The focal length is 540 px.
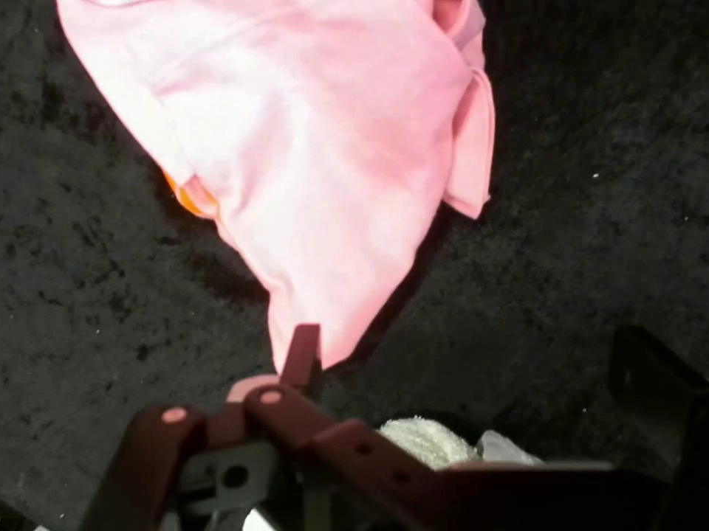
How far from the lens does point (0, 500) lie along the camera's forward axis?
27.9cm

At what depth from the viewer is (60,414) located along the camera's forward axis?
0.270m

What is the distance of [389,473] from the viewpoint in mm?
85

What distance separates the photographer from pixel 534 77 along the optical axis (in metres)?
0.225

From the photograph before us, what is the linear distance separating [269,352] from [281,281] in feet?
0.202

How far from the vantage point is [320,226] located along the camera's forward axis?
19.9 cm

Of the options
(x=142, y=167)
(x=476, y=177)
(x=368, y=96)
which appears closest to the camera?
(x=368, y=96)

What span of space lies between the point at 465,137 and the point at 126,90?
125mm

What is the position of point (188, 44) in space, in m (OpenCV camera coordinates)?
(-0.055, -0.074, 0.182)

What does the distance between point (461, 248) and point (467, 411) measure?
2.94 inches

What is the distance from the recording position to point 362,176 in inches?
7.57

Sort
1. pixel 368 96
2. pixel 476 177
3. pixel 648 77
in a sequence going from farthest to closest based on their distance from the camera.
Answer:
pixel 648 77
pixel 476 177
pixel 368 96

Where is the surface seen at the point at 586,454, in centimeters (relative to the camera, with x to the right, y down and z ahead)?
(10.4, 8.5, 24.1)

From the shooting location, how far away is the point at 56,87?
254 millimetres

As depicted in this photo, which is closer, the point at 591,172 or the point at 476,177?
the point at 476,177

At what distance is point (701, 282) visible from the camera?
0.742ft

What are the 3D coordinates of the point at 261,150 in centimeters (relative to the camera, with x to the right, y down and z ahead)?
(-3.3, -4.1, 19.3)

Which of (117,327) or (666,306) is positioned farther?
(117,327)

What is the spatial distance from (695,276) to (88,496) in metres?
0.303

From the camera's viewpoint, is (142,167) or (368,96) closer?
(368,96)

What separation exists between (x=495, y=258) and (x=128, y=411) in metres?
0.190

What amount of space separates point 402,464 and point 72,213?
22.9cm

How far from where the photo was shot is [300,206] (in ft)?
0.652
